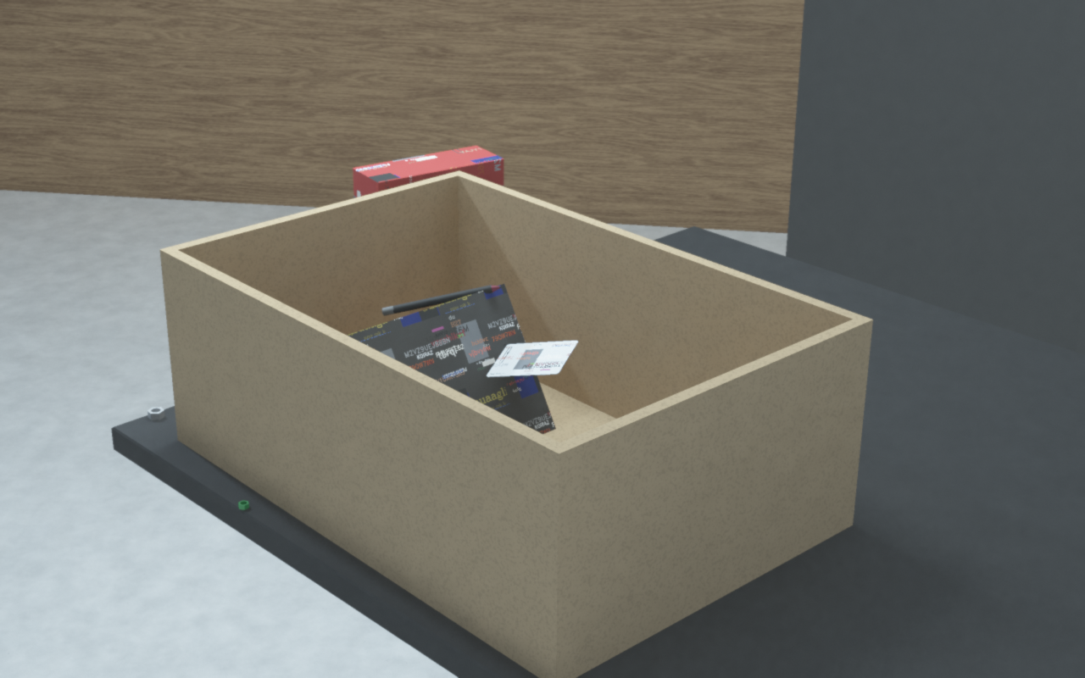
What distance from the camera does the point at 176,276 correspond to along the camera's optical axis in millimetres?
1630

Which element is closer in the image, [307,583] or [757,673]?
[757,673]

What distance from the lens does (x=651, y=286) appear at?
167.9cm

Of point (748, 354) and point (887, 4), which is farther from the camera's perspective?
point (887, 4)

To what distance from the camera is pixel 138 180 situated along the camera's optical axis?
492.3 cm

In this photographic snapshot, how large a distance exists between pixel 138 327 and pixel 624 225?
1.49m

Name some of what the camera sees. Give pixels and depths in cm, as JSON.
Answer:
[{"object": "card", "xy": [532, 358], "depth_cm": 162.2}, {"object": "pen", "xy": [436, 300], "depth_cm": 166.3}]

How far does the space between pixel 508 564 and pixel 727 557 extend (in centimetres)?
22.6

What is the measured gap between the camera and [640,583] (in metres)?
1.36

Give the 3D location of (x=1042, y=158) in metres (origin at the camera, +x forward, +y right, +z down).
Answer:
(3.101, 0.969, -0.349)

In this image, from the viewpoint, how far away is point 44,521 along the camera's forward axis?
3.14 meters

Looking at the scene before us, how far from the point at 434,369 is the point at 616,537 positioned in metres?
0.36

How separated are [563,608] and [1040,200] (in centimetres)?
212.0

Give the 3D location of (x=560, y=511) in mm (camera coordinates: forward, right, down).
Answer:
(1261, 14, 136)

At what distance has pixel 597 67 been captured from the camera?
457.6 centimetres

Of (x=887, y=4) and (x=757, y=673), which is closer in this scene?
(x=757, y=673)

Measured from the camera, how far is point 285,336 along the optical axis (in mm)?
1501

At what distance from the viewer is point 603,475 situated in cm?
128.5
